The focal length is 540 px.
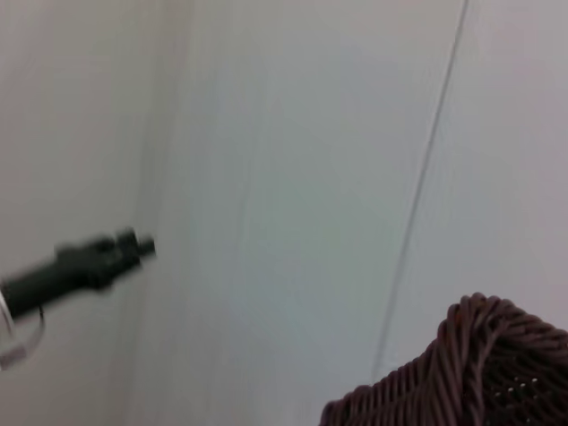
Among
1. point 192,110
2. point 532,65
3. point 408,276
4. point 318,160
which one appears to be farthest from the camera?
point 192,110

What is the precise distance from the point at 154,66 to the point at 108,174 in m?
0.226

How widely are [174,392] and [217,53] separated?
623 mm

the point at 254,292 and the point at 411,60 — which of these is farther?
the point at 254,292

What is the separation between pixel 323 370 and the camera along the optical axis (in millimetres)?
720

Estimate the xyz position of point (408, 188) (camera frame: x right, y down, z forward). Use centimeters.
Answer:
(14.3, -2.8, 62.4)

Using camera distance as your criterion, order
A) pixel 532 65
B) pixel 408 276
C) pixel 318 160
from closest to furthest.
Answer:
pixel 532 65 → pixel 408 276 → pixel 318 160

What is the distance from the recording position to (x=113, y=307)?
111.4 cm

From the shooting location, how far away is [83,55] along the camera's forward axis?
95.1 centimetres

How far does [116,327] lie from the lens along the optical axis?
1135 mm

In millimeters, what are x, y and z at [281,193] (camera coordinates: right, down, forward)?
(-3, -28, 799)

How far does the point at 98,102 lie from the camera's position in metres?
0.994

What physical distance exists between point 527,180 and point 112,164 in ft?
2.537

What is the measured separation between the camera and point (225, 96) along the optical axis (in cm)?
91.3

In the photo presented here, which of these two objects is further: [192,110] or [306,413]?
[192,110]

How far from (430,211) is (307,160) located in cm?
21.7

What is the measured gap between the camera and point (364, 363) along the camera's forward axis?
0.664 meters

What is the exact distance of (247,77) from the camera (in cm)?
87.0

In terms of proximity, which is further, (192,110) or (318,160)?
(192,110)

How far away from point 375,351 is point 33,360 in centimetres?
70.3

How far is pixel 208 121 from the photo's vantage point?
95.0 centimetres

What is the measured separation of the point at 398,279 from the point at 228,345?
376 millimetres

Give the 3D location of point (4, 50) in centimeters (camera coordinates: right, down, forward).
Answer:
(-44.3, -25.8, 87.1)
